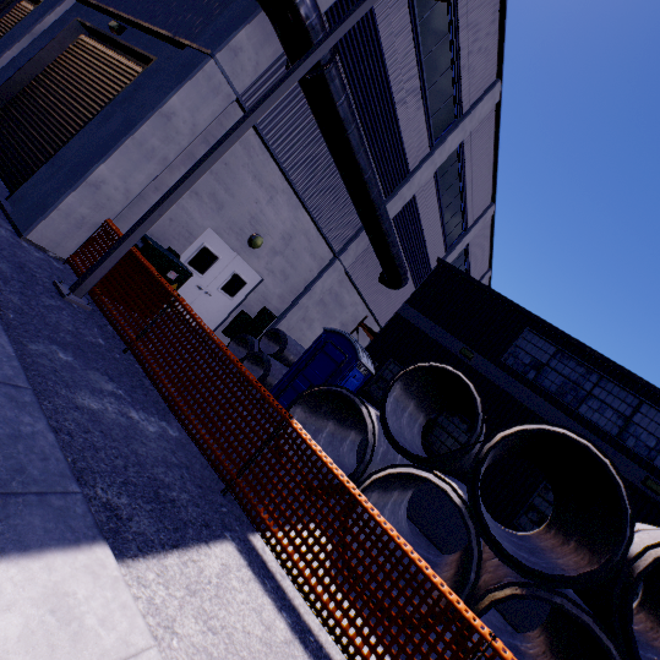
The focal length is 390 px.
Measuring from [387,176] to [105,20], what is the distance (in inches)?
371

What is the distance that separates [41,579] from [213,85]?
8620mm

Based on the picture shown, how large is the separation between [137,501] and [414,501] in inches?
409

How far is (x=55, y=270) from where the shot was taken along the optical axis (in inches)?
294

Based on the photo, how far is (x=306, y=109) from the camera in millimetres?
10082

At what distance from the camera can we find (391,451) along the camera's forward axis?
863 centimetres

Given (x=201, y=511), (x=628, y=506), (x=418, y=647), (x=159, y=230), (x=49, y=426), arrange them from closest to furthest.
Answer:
(x=49, y=426), (x=418, y=647), (x=201, y=511), (x=628, y=506), (x=159, y=230)

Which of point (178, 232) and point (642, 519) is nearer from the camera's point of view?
point (178, 232)

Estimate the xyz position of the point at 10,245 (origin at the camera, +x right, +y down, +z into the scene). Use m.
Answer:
(-5.40, -1.46, 6.81)

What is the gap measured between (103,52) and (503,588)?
14806 millimetres

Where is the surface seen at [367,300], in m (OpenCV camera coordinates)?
(1.86, -1.47, 18.76)

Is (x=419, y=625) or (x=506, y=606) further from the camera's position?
(x=506, y=606)

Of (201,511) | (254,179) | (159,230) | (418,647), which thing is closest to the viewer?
(418,647)

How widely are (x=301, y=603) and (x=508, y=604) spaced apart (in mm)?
9313

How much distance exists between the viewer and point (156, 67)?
28.2 feet

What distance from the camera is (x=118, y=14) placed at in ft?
31.8

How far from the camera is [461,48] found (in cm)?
1269

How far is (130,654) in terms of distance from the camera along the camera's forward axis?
246cm

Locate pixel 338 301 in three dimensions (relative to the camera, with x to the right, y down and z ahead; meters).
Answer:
(0.40, -1.27, 16.95)

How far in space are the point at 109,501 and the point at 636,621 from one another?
1005 centimetres

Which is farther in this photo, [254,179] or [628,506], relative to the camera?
[254,179]

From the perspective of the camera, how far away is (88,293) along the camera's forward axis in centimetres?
742

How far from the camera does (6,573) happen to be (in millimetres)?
2324
